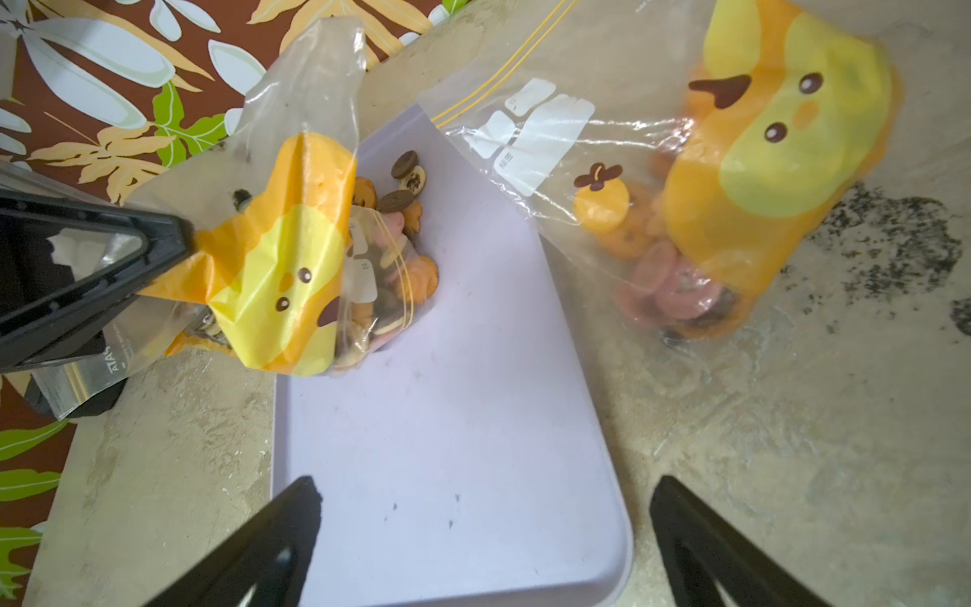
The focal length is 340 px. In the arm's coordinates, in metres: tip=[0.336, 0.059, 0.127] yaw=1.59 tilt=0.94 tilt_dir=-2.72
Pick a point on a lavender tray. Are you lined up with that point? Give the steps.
Lavender tray: pixel (447, 394)
Where the gripper would land if lowered straight down: (579, 472)
Error right in the picture ~ -0.088 m
Error up in the picture ~ 0.044 m
Picture right, in the arm's axes = (cos(yaw), sin(yaw)) = (cos(1.59), sin(1.59)) = (-0.019, 1.000)
Picture up, in the arm's axes = (-sin(yaw), cos(yaw)) = (-1.000, -0.019)
Move = error right * picture right + error up * picture up = -0.088 * (-0.019, 1.000) + 0.044 * (-1.000, -0.019) = (-0.042, -0.089) m
Goal = tip + move = (0.336, 0.059) + (-0.042, -0.089) = (0.294, -0.030) m
Length of the move = sqrt((-0.042)**2 + (-0.089)**2) = 0.098 m
Lined up (within 0.02 m)? 0.098 >= 0.02, so no
